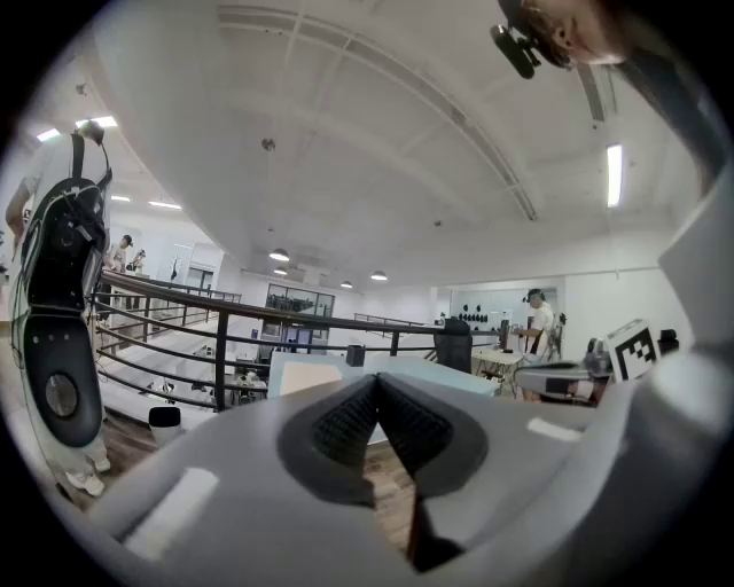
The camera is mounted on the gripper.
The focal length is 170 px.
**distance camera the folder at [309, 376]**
60 centimeters

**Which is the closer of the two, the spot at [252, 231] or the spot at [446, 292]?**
the spot at [252, 231]

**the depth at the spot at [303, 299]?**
627 centimeters

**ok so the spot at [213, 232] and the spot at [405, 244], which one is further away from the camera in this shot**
the spot at [405, 244]

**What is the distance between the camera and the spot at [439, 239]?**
464 centimeters

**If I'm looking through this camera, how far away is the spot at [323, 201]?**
348 centimeters

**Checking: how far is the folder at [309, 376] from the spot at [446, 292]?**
586 centimeters

